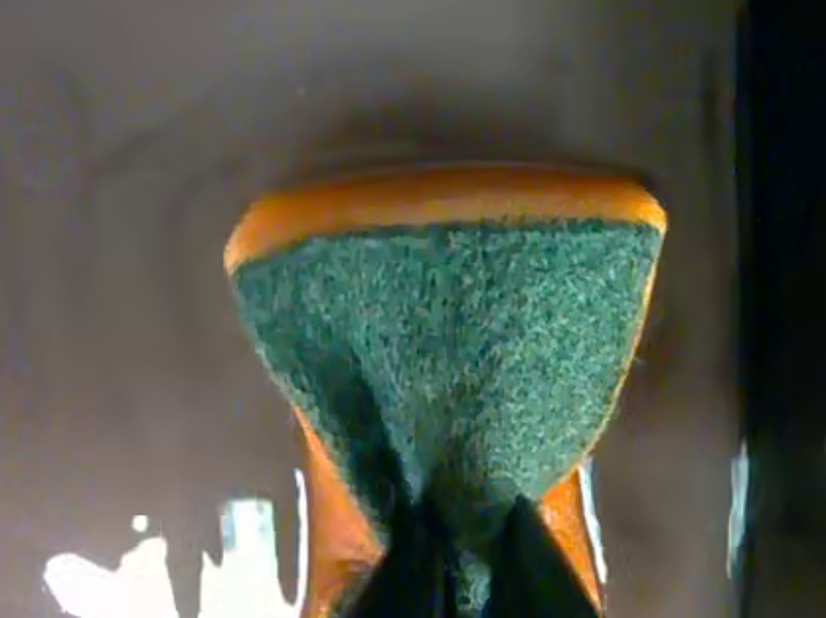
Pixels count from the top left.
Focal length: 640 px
Prompt: To get the tool pointing straight at the sponge at <443, 285>, which way do I go and by how much? Give it in meters.
Response: Left by 0.003 metres, then up by 0.038 metres

Prompt: From this vantage point, how far off is the sponge at <443, 285>? Give it in meters.
Response: 0.082 metres

